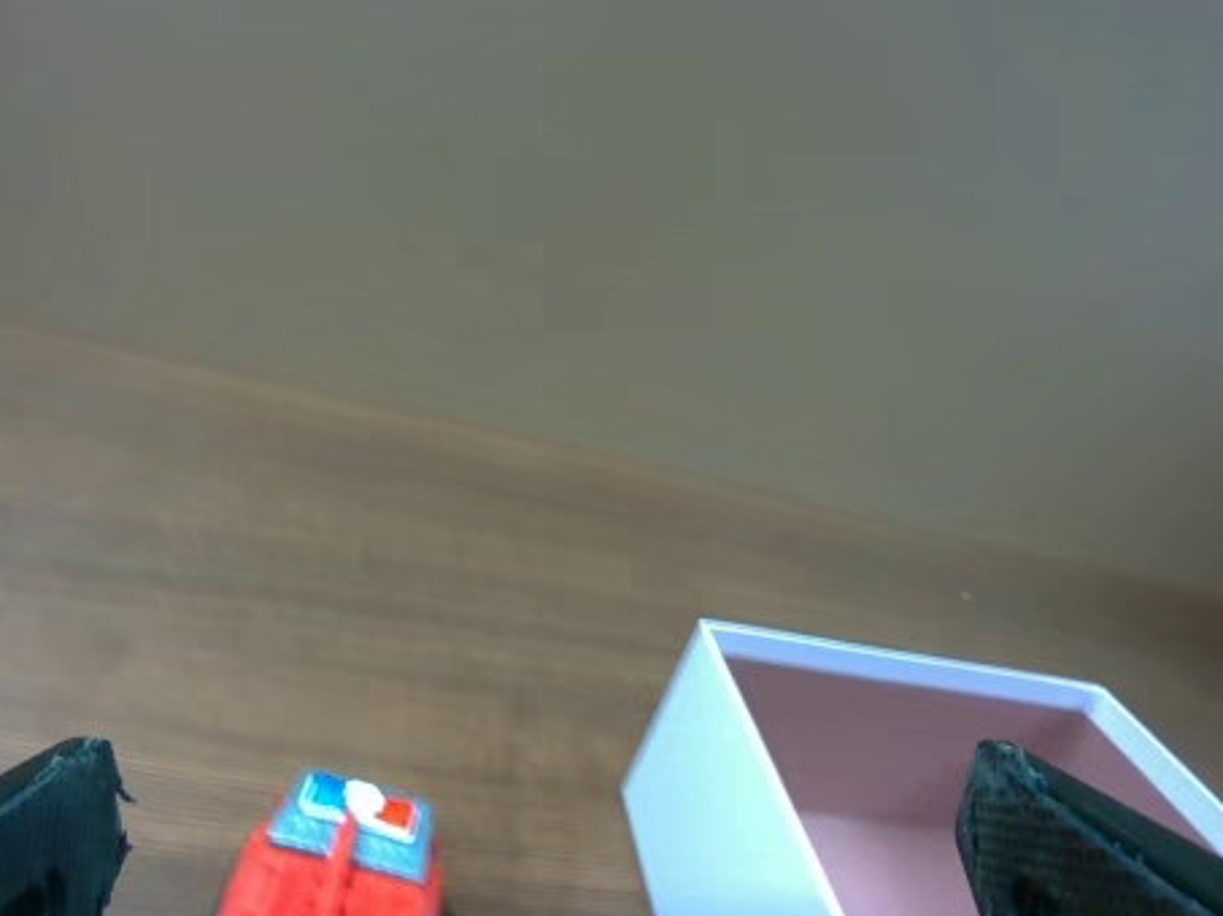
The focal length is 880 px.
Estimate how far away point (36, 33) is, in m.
0.495
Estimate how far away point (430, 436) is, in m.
0.602
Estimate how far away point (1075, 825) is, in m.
0.075
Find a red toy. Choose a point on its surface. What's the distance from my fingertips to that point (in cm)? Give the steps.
Where the fingertips would meet: at (534, 783), depth ~ 9.5 cm
Red toy: at (336, 879), depth ~ 21.1 cm
Forward = object depth - fingertip depth = 21.1 - 9.5 = 11.6 cm
Right of the fingertips ~ -4.9 cm
Down from the fingertips ~ 6.4 cm
Total distance = sqrt(forward**2 + right**2 + down**2) = sqrt(11.6**2 + (-4.9)**2 + 6.4**2) = 14.1 cm
